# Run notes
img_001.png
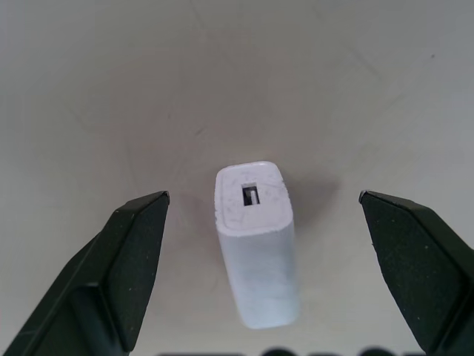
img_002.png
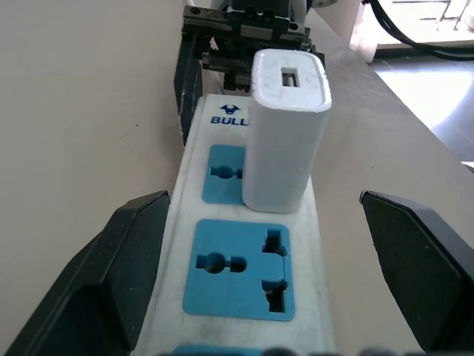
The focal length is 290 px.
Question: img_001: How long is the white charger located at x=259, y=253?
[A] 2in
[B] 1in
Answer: A

